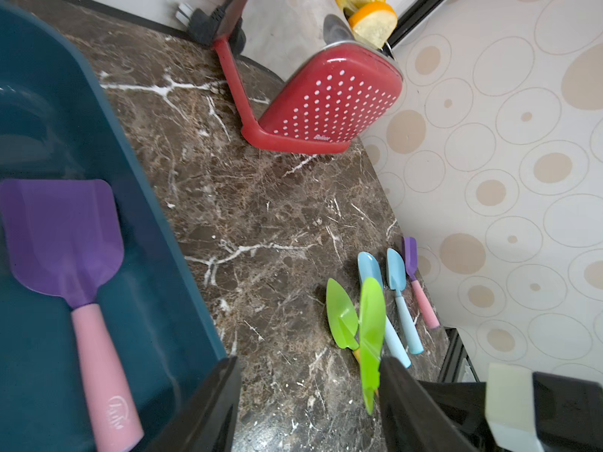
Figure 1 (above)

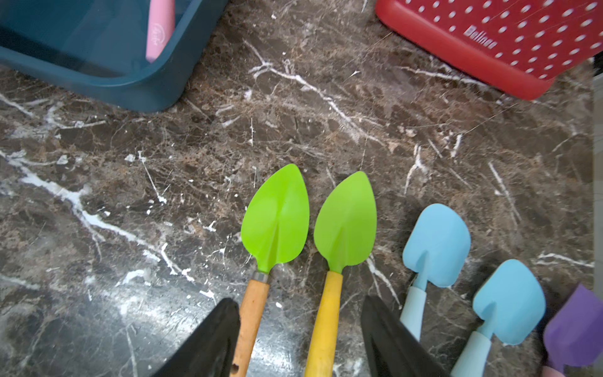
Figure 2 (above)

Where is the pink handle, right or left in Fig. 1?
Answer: Left.
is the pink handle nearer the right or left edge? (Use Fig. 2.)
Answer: Left.
